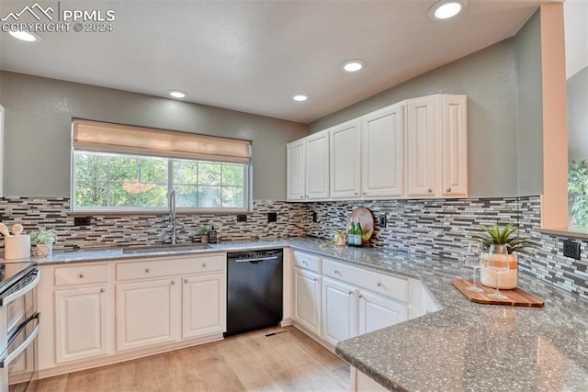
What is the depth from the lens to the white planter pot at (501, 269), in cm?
143.8
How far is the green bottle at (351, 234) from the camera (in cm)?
300.6
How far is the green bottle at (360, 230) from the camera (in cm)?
296.3
